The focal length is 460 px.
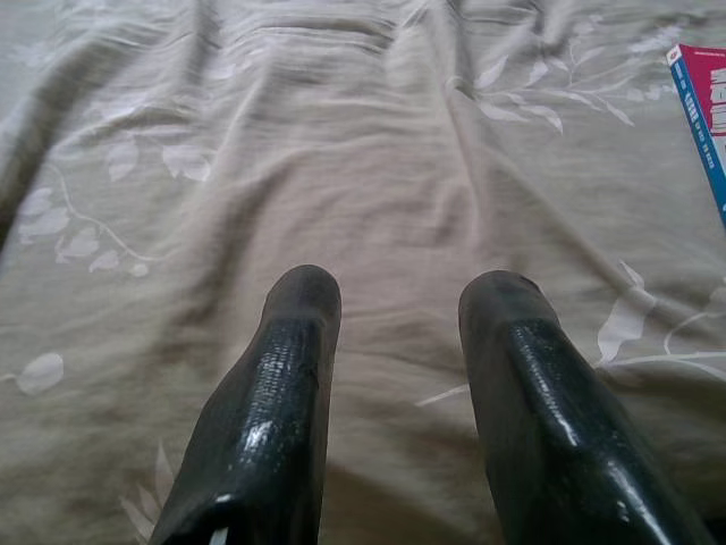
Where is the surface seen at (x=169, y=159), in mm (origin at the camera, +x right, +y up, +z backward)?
(-124, 71, -288)

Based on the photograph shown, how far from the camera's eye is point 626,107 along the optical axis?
33.3cm

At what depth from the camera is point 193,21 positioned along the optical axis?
1.189 feet

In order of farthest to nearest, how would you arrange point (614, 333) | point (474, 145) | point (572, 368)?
point (474, 145) > point (614, 333) > point (572, 368)

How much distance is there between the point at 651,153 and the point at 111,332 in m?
0.347

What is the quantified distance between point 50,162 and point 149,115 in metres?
0.067

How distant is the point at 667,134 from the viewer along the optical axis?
318 mm

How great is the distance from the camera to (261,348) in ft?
0.221

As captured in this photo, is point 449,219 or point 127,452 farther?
point 449,219

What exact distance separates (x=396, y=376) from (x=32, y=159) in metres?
0.260

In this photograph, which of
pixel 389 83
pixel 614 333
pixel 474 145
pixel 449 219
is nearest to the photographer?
pixel 614 333

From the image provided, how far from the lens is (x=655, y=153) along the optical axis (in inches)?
12.07

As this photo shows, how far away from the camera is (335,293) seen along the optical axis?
0.325 ft

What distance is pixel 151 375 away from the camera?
0.215 m

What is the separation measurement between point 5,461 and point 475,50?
386mm

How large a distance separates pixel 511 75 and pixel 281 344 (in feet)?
1.122

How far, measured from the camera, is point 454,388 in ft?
0.723

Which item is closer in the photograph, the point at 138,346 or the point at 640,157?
the point at 138,346

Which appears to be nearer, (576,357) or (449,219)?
(576,357)

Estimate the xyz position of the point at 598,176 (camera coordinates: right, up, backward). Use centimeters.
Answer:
(14.9, 6.1, -29.2)

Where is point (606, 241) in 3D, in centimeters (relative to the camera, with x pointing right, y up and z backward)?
(13.9, 1.7, -26.4)

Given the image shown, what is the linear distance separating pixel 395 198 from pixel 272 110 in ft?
0.361

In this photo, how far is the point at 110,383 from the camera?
0.212 metres
